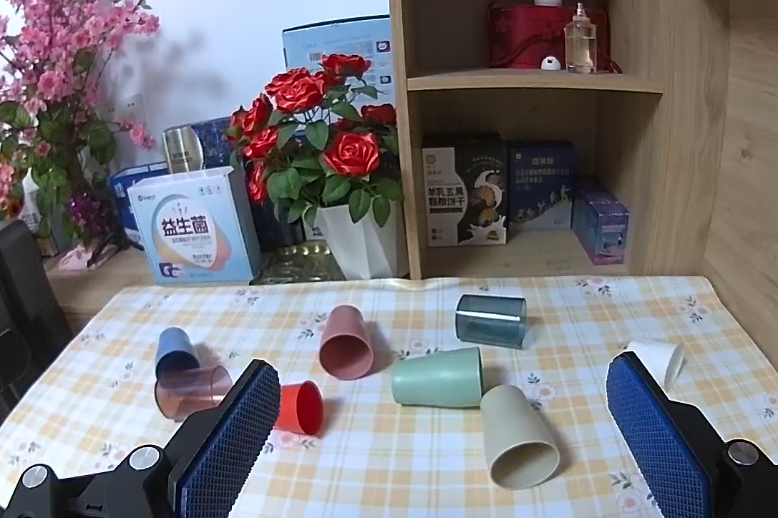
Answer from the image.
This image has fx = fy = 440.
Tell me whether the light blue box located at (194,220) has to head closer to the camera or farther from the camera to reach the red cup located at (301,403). closer
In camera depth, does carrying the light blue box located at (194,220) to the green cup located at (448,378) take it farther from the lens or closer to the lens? closer
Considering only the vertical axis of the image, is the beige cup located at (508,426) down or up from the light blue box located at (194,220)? down
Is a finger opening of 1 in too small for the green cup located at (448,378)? yes
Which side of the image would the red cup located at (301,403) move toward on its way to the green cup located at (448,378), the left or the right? right
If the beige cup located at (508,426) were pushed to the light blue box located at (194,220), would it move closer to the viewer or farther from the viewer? farther
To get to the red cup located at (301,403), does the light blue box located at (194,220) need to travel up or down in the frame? down
